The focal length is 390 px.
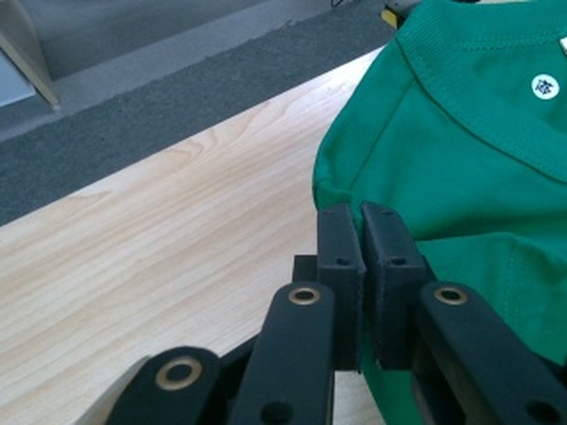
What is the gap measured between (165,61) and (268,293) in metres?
1.29

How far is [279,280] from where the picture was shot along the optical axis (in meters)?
0.26

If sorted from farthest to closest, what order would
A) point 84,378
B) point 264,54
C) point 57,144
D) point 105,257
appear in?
1. point 264,54
2. point 57,144
3. point 105,257
4. point 84,378

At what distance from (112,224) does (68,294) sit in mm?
58

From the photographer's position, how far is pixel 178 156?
0.33m

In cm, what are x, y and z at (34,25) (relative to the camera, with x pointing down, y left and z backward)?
(-71.8, 95.1, -155.2)

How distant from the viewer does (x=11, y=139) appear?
4.016 ft

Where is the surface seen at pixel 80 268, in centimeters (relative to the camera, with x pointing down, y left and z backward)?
(4.0, 14.4, -28.5)

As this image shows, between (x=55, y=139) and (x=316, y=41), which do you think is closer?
(x=55, y=139)

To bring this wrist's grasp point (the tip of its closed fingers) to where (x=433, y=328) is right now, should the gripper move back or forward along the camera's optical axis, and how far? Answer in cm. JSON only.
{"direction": "back", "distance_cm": 5.0}

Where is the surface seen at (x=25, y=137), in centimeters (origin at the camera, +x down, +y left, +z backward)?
(-22.7, 77.3, -122.0)

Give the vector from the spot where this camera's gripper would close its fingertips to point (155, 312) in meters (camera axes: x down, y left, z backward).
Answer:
(0.058, 0.103, -0.148)

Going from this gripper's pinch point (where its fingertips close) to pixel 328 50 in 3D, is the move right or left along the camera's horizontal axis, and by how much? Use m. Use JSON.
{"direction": "right", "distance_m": 0.134}

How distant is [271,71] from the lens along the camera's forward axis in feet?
4.12

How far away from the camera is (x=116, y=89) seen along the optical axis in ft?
4.25

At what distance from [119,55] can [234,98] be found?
0.50m

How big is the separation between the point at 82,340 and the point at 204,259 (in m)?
0.09

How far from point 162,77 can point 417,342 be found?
138.6 centimetres

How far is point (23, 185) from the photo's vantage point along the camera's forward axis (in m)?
1.12

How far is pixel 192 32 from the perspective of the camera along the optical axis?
141.9 centimetres

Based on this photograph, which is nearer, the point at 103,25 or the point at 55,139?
the point at 55,139

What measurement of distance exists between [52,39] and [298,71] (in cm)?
95.3

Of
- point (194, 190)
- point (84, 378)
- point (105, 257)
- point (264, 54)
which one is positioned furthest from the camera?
point (264, 54)

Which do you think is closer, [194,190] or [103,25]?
[194,190]

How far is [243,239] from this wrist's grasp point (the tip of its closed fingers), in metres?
0.17

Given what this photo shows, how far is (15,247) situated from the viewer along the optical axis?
0.992 feet

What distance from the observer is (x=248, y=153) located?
324mm
